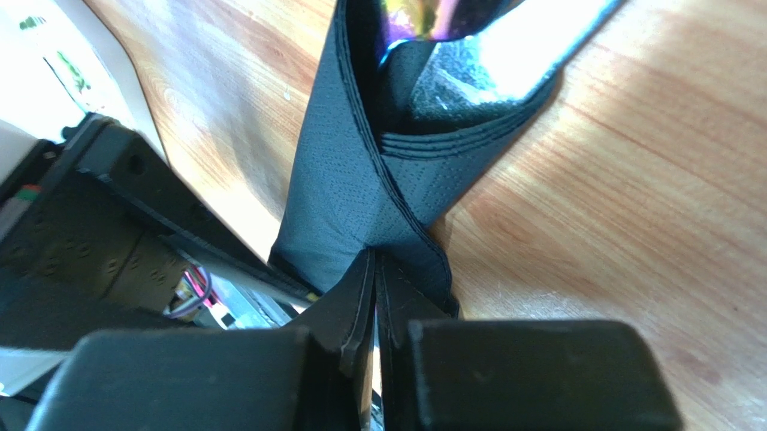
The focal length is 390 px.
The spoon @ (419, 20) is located 9.1 centimetres from the end effector's fingertips.
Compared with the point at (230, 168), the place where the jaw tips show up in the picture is lower.
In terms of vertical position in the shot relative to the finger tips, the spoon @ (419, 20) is further up.
